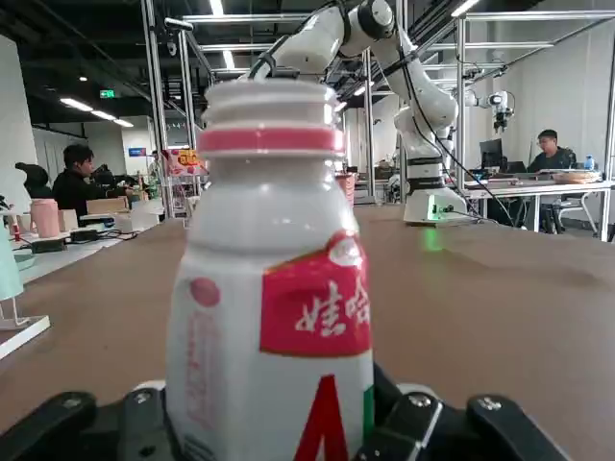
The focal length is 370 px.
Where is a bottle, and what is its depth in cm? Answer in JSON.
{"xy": [270, 372], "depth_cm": 8.7}
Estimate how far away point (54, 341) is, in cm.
44.3
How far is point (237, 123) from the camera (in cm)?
9.2
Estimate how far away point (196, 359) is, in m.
0.092
